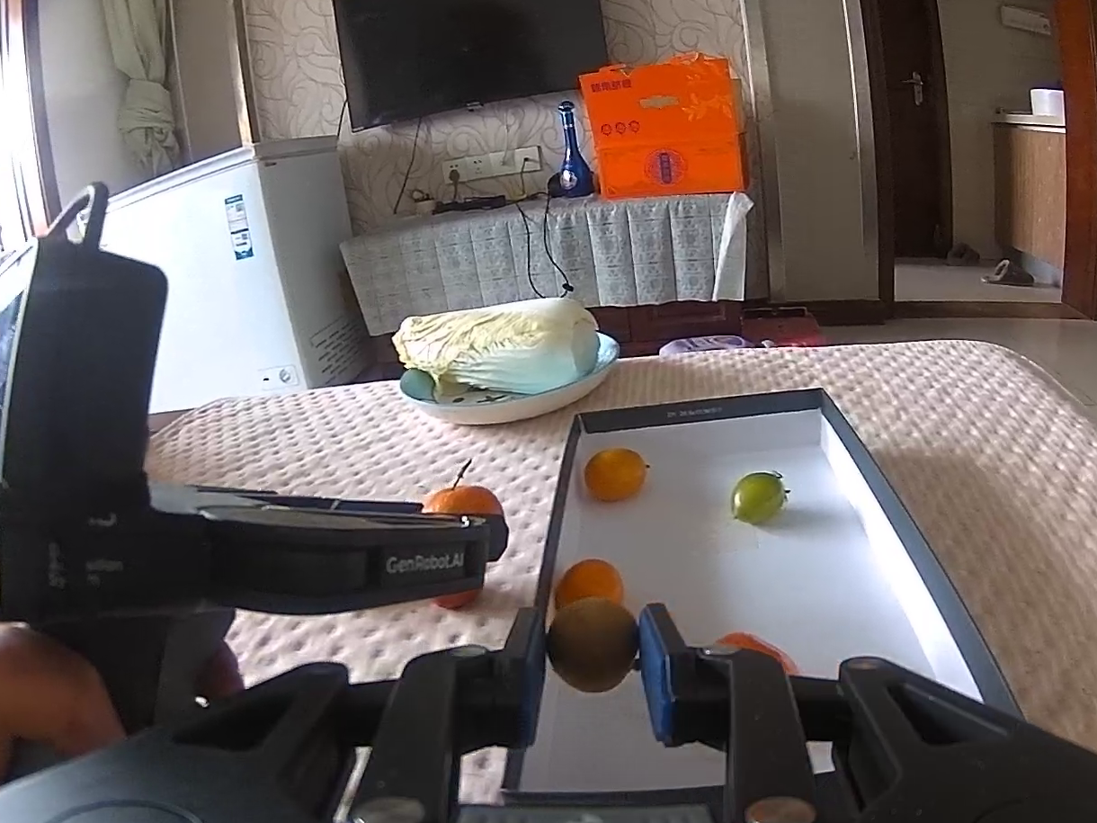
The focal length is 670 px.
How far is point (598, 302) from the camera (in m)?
1.894
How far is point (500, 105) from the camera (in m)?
2.030
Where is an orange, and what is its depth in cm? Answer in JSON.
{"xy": [613, 472], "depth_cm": 41.0}
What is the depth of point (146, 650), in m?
0.136
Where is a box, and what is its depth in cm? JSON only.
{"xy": [664, 123], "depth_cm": 162.1}
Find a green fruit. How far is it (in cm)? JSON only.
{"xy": [758, 496], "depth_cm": 36.3}
